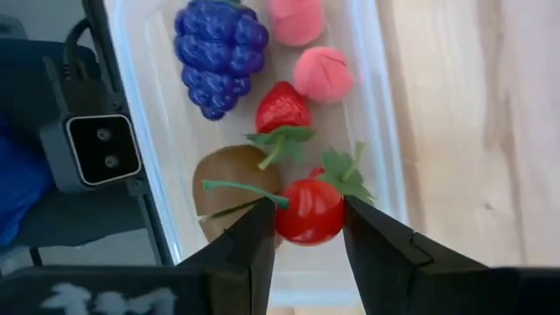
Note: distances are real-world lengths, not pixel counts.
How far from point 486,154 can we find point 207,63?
0.501 feet

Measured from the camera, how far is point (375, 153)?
16.6cm

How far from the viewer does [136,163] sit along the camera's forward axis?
19.8 cm

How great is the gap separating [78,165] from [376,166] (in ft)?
0.568

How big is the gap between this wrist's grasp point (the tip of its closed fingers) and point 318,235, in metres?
0.012

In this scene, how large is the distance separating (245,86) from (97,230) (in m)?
0.609

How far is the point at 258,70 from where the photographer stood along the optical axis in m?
0.150

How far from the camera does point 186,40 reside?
0.443 feet

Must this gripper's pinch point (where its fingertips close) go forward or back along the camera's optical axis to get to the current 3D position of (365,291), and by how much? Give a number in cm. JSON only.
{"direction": "back", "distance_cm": 2.5}

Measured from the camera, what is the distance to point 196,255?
0.211ft

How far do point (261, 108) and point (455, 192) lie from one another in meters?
0.118

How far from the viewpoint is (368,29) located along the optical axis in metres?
0.155

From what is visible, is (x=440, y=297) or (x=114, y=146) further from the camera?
(x=114, y=146)

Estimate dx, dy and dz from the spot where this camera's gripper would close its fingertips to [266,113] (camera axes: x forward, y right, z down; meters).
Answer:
(0.040, -0.019, -0.043)

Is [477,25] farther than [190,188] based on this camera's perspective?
No

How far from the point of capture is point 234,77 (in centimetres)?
14.6

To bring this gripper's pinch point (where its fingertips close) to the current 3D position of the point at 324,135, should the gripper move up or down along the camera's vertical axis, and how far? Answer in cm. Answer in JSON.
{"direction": "up", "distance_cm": 3.3}

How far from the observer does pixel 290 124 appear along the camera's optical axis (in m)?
0.147

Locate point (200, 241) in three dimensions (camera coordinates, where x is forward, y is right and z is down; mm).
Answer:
(213, -61, 61)

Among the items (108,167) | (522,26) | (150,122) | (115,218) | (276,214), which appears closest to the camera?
(276,214)

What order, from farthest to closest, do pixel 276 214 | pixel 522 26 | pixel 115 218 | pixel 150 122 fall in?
pixel 115 218, pixel 150 122, pixel 522 26, pixel 276 214

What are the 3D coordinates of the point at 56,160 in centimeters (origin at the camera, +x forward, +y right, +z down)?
(16.5, -13.2, 0.0)

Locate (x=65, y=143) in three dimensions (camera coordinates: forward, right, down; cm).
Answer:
(16.0, -12.4, -1.0)

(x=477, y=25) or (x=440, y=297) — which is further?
(x=477, y=25)

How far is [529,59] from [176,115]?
0.673 ft

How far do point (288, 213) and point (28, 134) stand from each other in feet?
2.125

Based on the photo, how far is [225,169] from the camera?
0.151m
